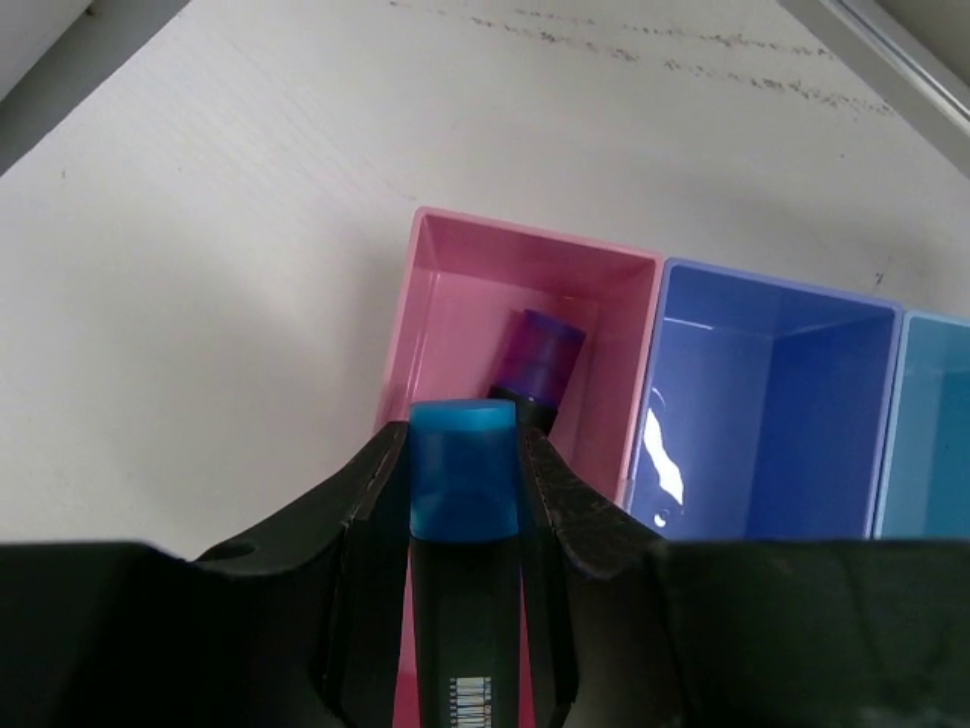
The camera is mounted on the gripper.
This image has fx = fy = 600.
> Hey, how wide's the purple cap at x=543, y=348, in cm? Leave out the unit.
2.5
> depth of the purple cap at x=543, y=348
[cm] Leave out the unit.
22.4
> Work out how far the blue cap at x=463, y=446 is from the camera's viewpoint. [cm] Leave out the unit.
13.8
